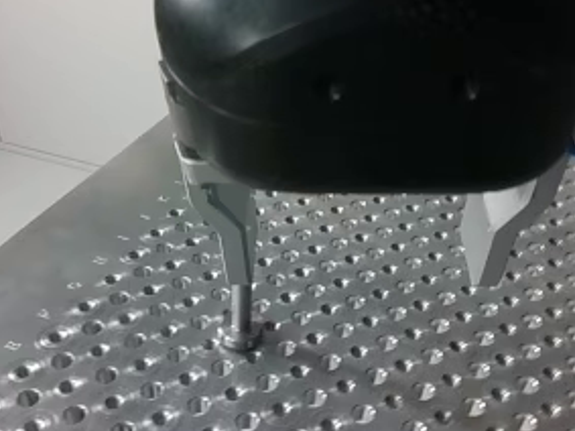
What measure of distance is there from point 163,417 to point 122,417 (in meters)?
0.015

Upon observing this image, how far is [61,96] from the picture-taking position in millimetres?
1566

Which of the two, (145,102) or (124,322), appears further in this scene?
(145,102)

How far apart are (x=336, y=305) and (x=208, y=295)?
60 mm

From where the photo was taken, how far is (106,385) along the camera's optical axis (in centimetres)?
24.4

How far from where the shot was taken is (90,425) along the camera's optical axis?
228mm

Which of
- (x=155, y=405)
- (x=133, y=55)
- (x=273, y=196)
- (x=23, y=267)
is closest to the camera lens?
(x=155, y=405)

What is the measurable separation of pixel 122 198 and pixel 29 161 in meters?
1.483

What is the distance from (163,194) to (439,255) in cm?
15.8

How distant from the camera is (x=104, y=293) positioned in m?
0.285

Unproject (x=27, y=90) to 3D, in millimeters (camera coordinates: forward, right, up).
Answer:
(1591, -650, 312)

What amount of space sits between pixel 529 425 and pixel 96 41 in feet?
4.586

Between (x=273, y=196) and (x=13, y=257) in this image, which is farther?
(x=273, y=196)

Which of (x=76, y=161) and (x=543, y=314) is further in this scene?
(x=76, y=161)

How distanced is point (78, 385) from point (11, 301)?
2.38 inches

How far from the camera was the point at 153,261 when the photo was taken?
0.306 meters

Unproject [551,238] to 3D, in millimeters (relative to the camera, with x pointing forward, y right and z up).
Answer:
(340, 147, -13)

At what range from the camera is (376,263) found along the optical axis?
0.314m

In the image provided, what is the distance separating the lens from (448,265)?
31.6cm

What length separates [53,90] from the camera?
156.4cm

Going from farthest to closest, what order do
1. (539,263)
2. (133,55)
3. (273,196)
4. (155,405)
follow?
(133,55) > (273,196) > (539,263) > (155,405)

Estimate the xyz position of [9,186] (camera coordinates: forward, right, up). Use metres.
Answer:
(1.608, -0.705, 0.074)

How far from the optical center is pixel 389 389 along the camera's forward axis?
248mm
